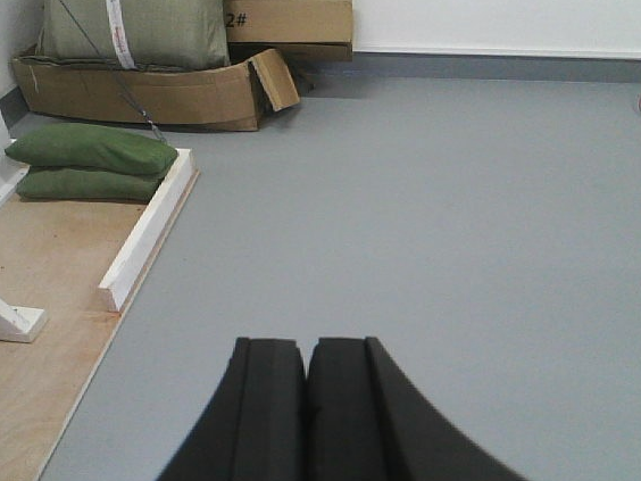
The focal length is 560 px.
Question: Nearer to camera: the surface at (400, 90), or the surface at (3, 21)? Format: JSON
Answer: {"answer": "surface at (3, 21)"}

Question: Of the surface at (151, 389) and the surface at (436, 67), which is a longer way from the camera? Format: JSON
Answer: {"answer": "surface at (436, 67)"}

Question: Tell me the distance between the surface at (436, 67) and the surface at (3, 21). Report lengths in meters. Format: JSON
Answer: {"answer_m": 1.71}

